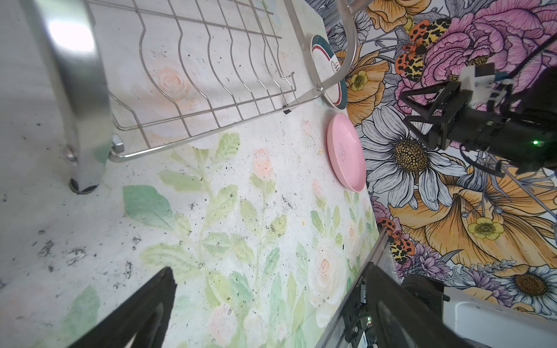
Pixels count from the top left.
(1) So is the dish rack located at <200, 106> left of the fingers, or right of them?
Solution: left
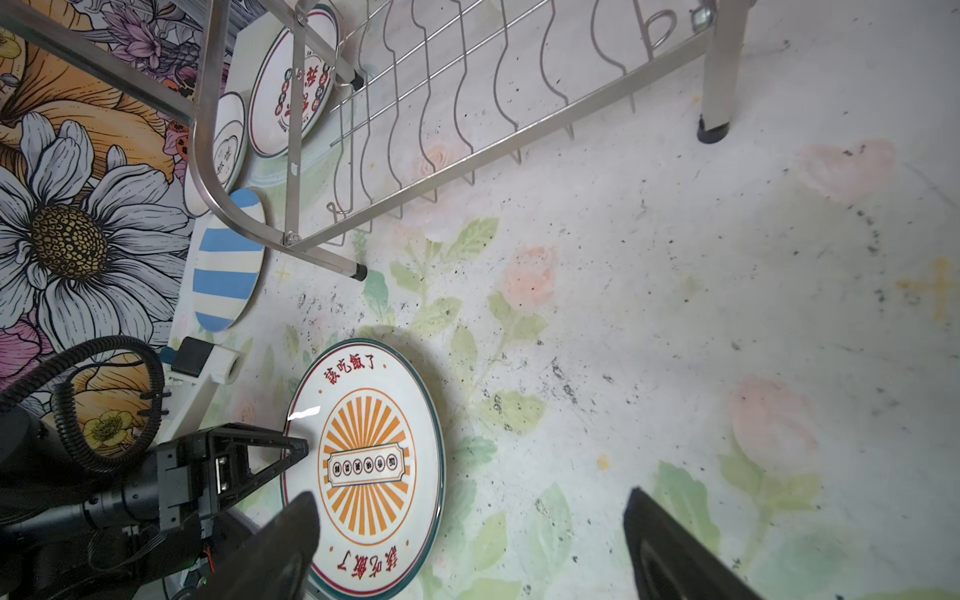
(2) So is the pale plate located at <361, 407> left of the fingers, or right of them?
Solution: left
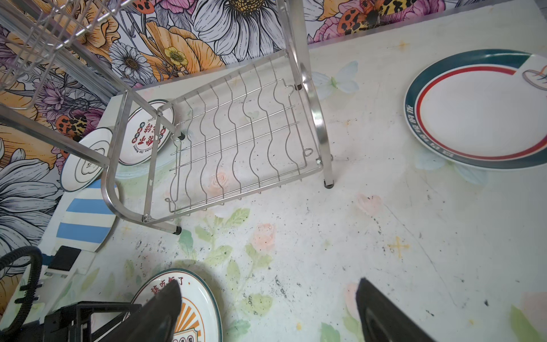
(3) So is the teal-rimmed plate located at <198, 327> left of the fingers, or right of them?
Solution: left
